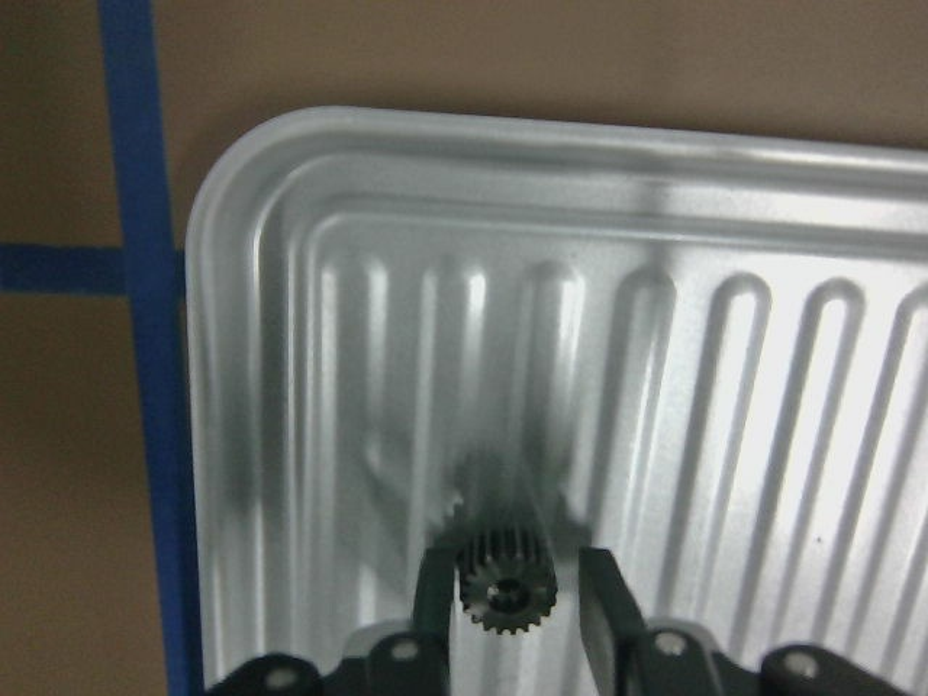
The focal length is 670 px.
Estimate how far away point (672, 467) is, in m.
0.154
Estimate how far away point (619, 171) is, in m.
0.134
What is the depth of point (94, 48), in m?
0.128
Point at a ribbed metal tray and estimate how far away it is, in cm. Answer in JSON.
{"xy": [659, 319], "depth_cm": 14.4}
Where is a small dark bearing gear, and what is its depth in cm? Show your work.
Pixel: (503, 564)
Opposite edges: (504, 528), (510, 633)
Apparent size = sqrt((510 - 504)^2 + (633 - 528)^2) = 105 px
True size: about 2.3 cm
Depth = focal length * true size / apparent size = 670 * 2.3 / 105 = 14.7 cm
